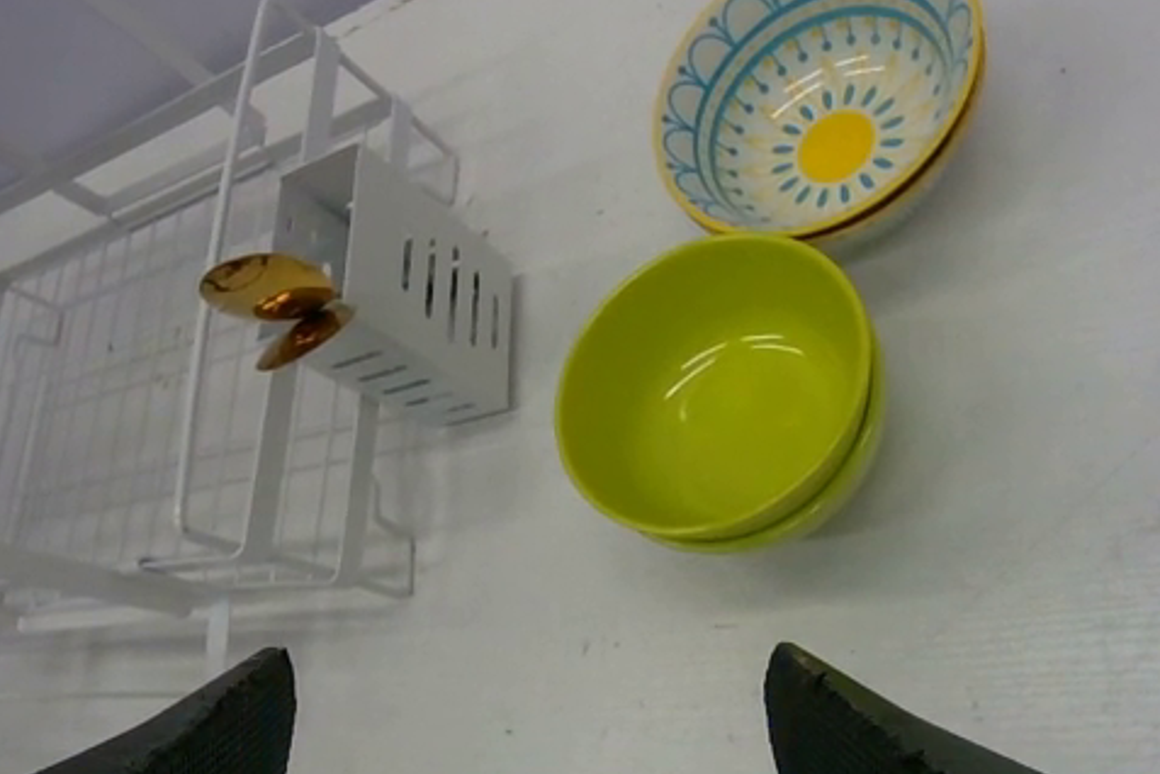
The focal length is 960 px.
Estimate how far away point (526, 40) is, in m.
0.534
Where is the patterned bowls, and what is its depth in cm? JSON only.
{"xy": [820, 88], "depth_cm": 39.4}
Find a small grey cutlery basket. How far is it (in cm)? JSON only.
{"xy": [404, 283], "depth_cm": 40.6}
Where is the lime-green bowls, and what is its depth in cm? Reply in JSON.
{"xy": [723, 414], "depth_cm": 37.4}
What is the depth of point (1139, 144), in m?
0.343
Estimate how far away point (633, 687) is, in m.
0.396
